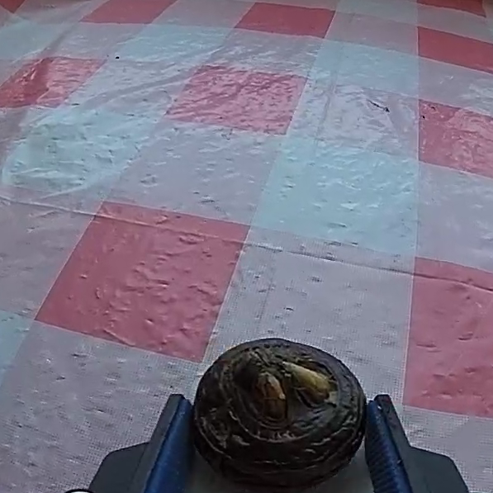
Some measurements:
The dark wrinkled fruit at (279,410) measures 3.9 centimeters across.
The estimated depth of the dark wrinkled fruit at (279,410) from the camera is 10.9 centimeters.
